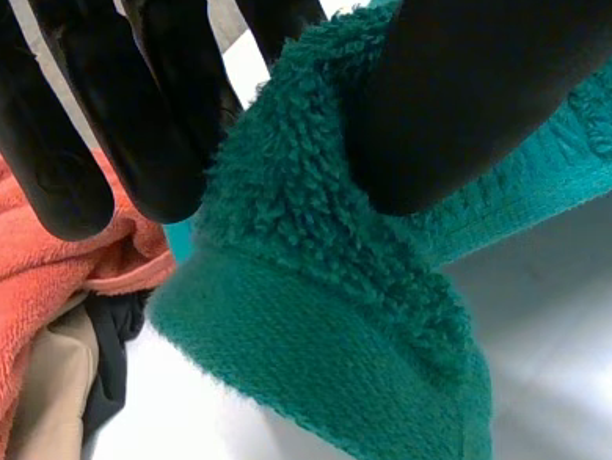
Query: What's the distance from my viewpoint to the point at column 256, row 83? Tell me briefly.
Result: 52.6 centimeters.
Query: what's the real distance the point at column 256, row 83 to the point at column 107, row 419
Tell me briefly.
Result: Approximately 32.0 centimeters.
Query: I need to know if the point at column 573, row 335 is closer than 10 centimeters to the camera. Write 1 for yes and 0 for no.
Result: 0
Query: What's the straight distance from the point at column 38, row 338 over to the point at column 496, row 267? Tell me briefly.
Result: My estimate is 21.8 centimeters.
